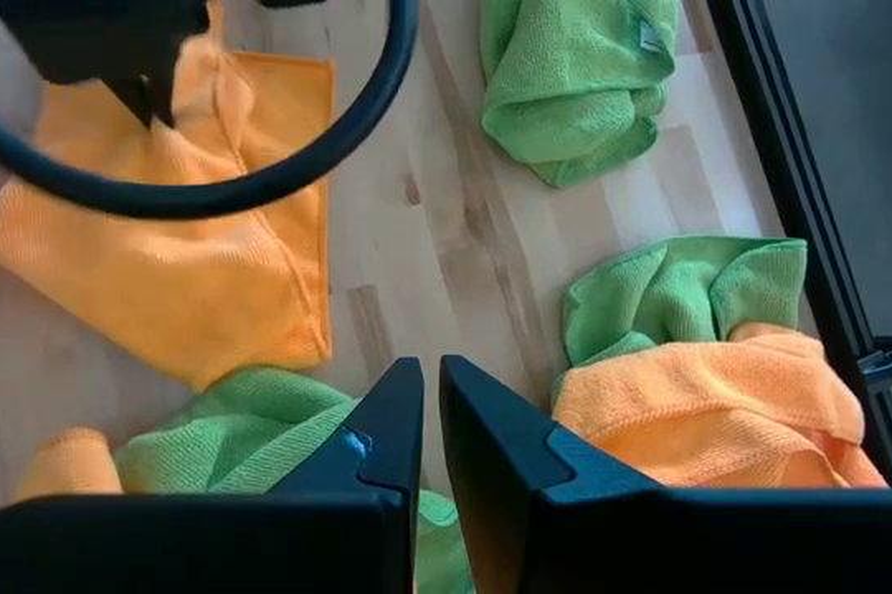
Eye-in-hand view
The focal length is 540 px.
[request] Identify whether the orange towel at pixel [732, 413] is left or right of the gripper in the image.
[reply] right
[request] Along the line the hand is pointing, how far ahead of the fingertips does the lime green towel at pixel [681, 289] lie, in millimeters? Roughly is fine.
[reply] 238 mm
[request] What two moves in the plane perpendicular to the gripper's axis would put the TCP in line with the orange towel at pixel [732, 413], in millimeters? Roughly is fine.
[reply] right: 171 mm, down: 103 mm
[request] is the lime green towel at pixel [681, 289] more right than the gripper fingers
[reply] yes
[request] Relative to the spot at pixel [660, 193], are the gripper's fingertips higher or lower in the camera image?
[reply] lower
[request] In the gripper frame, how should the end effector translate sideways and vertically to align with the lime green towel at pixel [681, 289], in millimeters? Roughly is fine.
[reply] right: 183 mm, down: 66 mm
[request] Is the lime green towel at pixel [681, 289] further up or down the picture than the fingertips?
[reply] up
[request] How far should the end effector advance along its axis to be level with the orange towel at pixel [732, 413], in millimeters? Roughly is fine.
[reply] 146 mm
